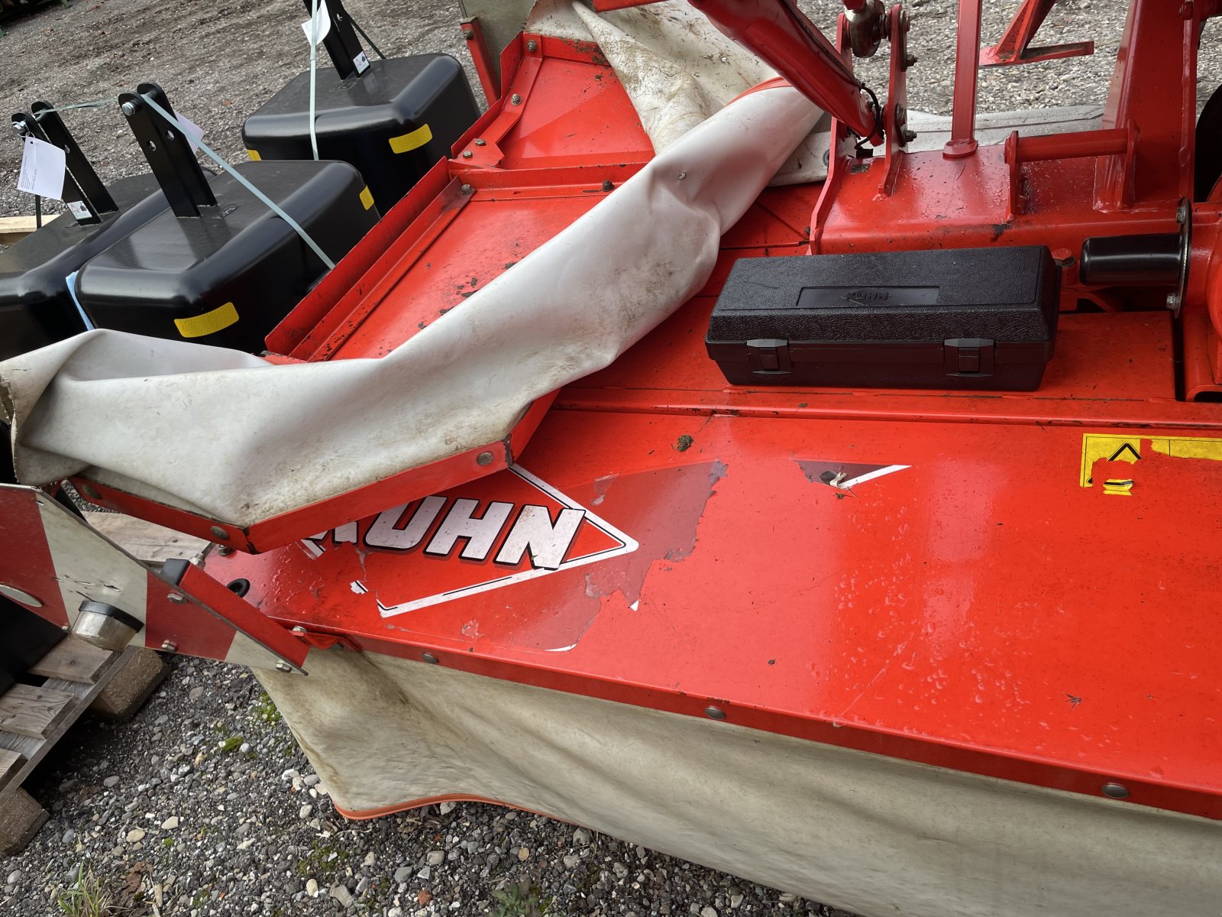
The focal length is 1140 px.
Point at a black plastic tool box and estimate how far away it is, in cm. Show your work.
Pixel: (889, 319)
Opposite edges: (710, 324), (1057, 312)
Apparent span = √((1057 − 710)² + (324 − 312)²) = 347 px
True span ≈ 39.0 cm
Distance from the camera = focal length × true span / apparent span = 1140 × 39.0 / 347 = 128.1 cm
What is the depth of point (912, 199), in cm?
145.6
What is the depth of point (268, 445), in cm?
129.2
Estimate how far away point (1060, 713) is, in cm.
101.9
